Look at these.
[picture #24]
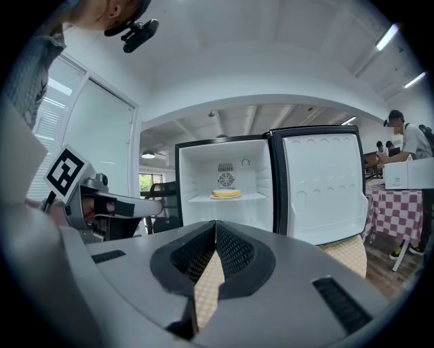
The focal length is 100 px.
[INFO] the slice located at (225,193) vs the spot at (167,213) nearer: The slice located at (225,193).
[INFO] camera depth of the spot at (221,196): 0.439 metres.
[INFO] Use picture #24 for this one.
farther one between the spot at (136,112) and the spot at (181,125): The spot at (181,125).
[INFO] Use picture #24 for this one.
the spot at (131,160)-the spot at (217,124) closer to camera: The spot at (131,160).
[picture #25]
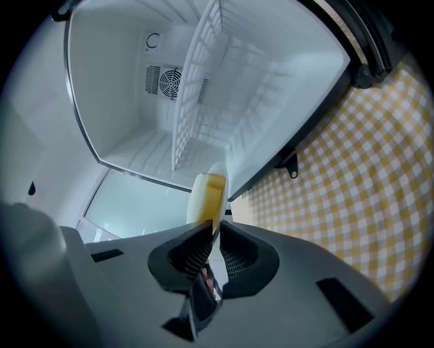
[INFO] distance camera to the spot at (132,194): 1.148 metres.
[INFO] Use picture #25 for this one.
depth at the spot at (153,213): 1.141 metres.
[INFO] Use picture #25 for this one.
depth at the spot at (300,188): 0.142 metres.
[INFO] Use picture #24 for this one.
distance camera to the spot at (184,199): 0.423 metres.
